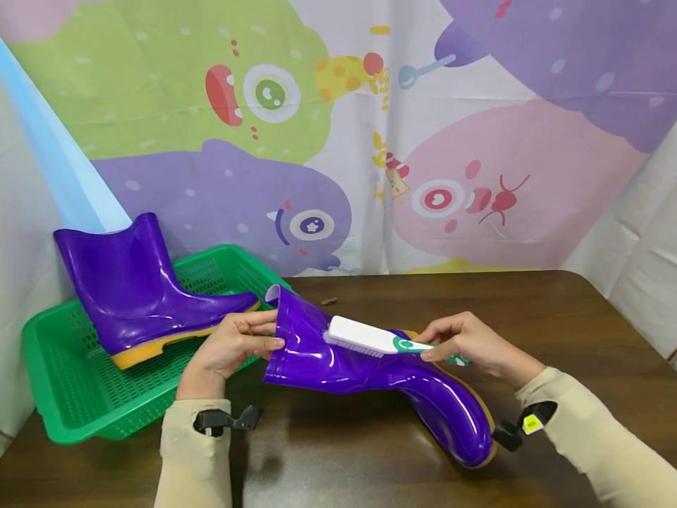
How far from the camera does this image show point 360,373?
44.1cm

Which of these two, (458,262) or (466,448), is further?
(458,262)

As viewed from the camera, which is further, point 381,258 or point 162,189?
point 381,258

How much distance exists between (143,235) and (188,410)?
38.1 cm

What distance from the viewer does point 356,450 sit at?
1.547 feet

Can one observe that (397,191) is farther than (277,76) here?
Yes

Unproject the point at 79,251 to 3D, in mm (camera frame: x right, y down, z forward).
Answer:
(-423, -4, 584)

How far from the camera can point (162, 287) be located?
1.898 ft

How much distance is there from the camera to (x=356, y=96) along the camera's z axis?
513 mm

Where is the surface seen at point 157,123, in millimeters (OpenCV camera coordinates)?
(-267, -214, 528)

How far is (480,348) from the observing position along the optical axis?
0.404m

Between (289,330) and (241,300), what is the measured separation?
20.8 centimetres

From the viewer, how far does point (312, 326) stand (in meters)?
0.454

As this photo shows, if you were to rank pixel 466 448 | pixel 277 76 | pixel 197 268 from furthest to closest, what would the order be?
pixel 197 268 → pixel 277 76 → pixel 466 448

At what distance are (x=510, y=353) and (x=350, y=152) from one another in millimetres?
392

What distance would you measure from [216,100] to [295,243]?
11.98 inches

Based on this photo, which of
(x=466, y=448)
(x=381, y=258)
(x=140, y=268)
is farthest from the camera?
(x=381, y=258)

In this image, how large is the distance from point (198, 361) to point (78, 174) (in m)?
0.429

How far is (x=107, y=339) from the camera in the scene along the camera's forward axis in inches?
21.30

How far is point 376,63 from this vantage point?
1.512 feet

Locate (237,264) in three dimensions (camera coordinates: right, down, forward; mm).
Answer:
(-192, 22, 679)

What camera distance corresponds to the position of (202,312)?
58.6cm

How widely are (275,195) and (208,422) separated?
38.7cm
